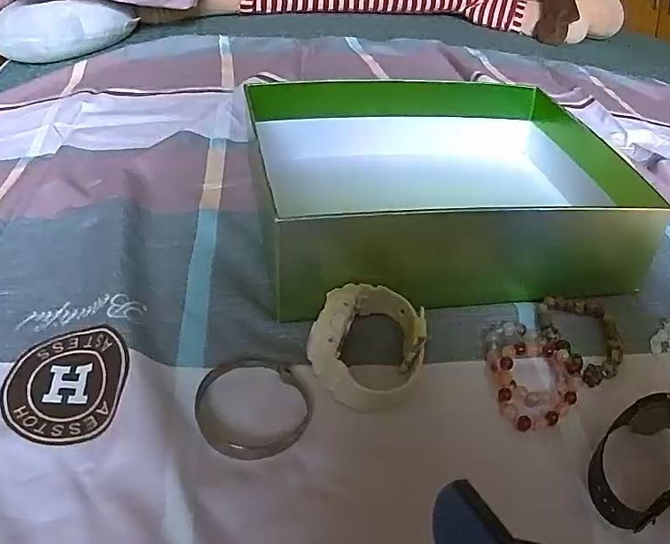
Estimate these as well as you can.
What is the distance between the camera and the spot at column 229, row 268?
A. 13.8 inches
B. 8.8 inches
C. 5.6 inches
A.
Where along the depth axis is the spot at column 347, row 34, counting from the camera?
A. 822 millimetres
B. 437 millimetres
A.
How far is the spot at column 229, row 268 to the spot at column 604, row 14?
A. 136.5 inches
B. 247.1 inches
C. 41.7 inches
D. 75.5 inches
C.
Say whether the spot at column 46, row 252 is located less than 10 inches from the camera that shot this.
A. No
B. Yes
A.
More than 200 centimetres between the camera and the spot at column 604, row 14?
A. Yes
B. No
B.
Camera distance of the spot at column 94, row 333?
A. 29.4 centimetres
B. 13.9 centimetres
A.
